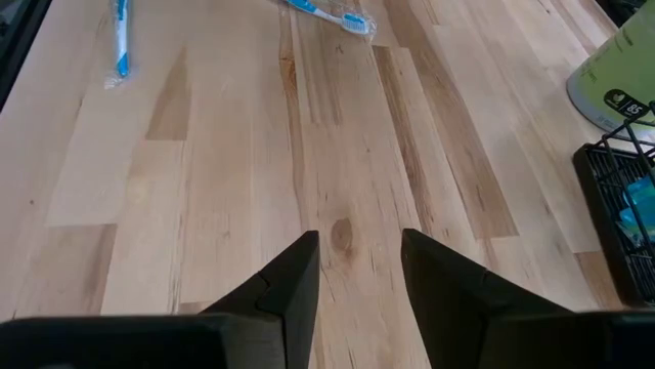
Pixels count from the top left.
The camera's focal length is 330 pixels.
wrist frame vert delta from the tool axis to the toothbrush at (353, 24) (centimetres; use signs: + is down) ... -10
camera range to the toothbrush at (353, 24) (centimetres) ... 38
